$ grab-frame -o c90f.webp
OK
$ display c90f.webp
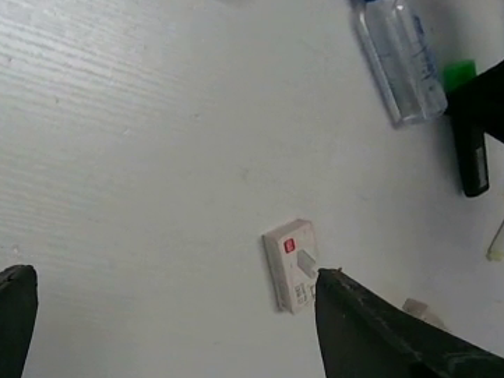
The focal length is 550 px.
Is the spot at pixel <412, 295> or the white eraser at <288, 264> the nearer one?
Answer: The white eraser at <288, 264>.
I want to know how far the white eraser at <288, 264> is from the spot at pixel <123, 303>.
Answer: 11 centimeters.
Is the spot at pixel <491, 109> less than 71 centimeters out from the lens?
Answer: Yes.
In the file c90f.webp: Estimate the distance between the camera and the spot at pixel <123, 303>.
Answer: 31 centimeters.
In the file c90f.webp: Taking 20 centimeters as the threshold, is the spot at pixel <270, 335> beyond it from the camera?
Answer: Yes.
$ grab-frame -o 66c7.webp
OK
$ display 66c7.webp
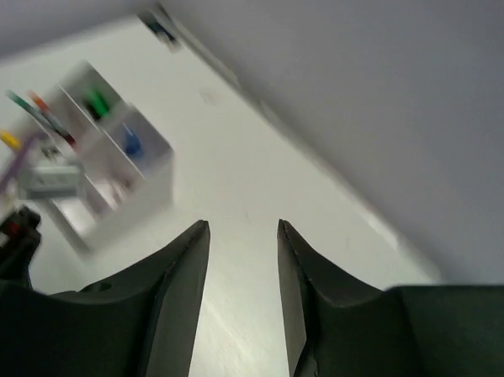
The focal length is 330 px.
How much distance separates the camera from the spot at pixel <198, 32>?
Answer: 74 centimeters.
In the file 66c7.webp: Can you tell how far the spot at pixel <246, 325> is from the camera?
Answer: 47 centimeters.
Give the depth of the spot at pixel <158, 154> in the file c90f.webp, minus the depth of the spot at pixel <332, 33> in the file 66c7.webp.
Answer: -17 centimeters.
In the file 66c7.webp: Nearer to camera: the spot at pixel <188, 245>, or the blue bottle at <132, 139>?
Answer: The spot at pixel <188, 245>.
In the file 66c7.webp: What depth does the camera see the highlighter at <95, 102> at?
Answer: 49 centimeters.
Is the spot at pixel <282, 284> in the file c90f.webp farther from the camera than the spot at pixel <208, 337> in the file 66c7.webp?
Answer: No.
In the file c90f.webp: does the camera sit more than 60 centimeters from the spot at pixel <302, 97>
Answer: No.
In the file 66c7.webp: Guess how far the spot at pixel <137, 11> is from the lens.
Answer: 74 centimeters.
